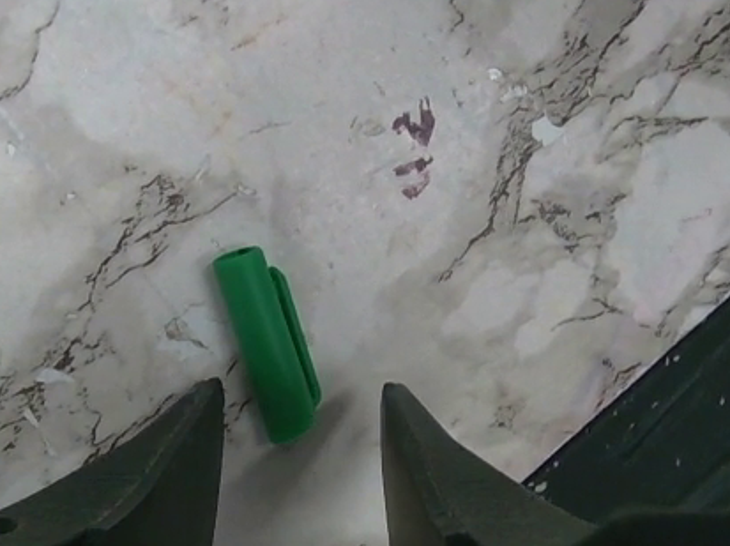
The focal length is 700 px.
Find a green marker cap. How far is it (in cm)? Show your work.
Location: (253, 288)
Opposite edges: (242, 249), (301, 433)
Size in pixels = sqrt((301 - 242)^2 + (433 - 249)^2) = 193 px
Actual size: about 4.2 cm
Depth = focal length * actual size / size in pixels = 700 * 4.2 / 193 = 15.2 cm
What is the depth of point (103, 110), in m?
0.14
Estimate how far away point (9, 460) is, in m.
0.14
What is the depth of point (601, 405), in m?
0.19
